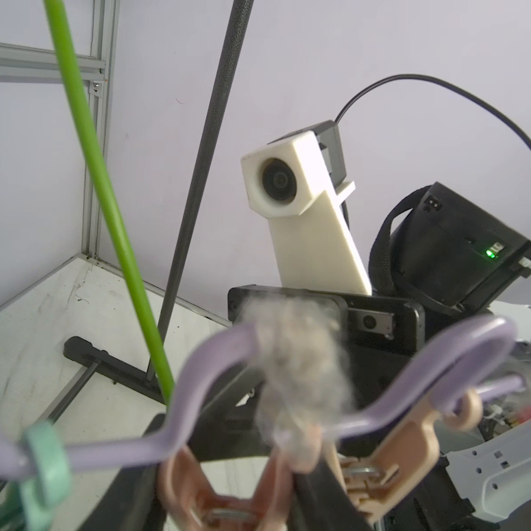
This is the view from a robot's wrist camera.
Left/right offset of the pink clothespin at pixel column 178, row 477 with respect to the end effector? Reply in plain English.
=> My estimate is 0.5 inches left.
